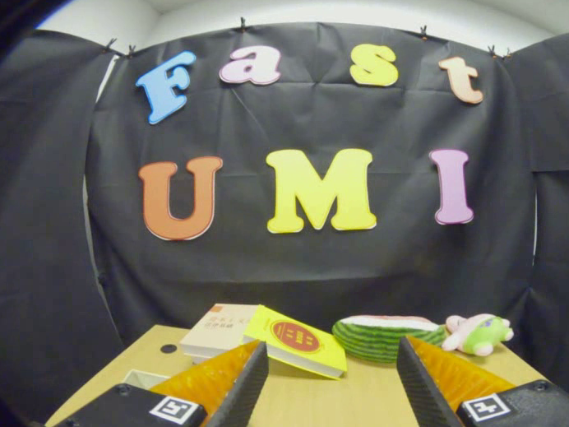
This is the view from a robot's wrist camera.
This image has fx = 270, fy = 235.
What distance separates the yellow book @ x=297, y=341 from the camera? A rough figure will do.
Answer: 0.59 metres
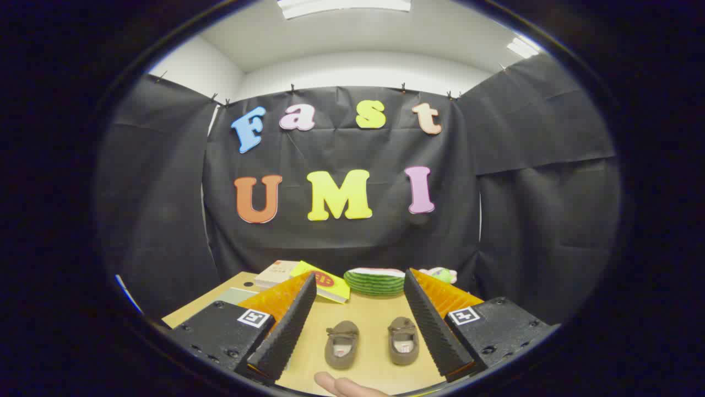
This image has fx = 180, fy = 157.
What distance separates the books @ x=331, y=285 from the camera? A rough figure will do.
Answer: 0.70 metres
